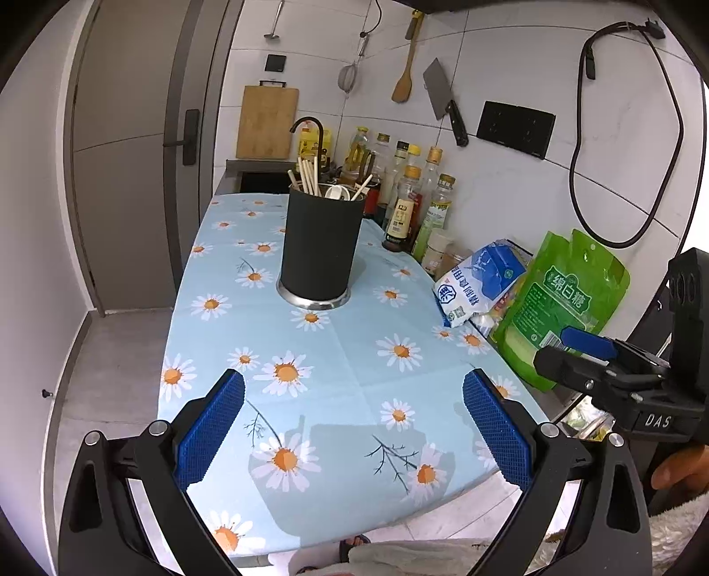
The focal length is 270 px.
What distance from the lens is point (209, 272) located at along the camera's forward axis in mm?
421

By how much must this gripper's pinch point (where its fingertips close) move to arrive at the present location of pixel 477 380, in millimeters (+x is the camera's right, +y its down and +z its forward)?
(49, -1, -32)

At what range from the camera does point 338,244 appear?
359 millimetres

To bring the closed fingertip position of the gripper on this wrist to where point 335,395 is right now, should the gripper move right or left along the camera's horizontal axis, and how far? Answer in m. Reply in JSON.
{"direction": "left", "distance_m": 0.023}

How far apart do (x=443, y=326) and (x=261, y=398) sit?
302mm

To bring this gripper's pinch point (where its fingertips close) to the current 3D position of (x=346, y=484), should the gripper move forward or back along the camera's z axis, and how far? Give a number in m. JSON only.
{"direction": "forward", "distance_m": 0.074}

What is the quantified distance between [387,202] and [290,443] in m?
0.64

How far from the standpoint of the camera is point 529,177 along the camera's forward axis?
373 millimetres

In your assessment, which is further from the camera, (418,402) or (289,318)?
(289,318)

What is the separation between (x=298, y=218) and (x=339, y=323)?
0.512 ft

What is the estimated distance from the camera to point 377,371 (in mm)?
328

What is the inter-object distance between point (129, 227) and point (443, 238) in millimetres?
1518

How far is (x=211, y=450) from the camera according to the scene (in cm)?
7.4

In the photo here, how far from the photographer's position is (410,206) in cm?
57.4

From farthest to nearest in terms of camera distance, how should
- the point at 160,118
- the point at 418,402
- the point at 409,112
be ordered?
the point at 160,118, the point at 409,112, the point at 418,402

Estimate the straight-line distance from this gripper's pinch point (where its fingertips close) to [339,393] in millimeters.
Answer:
175

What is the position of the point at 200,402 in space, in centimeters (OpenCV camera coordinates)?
(-5.5, 3.7, 8.0)

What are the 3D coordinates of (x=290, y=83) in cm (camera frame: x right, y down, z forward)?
(-30.5, -98.9, 95.8)

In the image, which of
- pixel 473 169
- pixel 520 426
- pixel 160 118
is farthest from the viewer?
pixel 160 118

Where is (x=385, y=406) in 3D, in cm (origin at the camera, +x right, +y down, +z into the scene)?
(3.2, 12.2, 28.6)

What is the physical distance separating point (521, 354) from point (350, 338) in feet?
0.87

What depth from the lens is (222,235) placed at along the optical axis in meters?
0.54

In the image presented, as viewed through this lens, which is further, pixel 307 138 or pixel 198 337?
pixel 307 138

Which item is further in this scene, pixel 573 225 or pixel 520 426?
pixel 573 225

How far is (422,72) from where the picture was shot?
0.57 meters

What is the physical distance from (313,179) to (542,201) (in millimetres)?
376

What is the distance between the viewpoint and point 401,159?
2.142ft
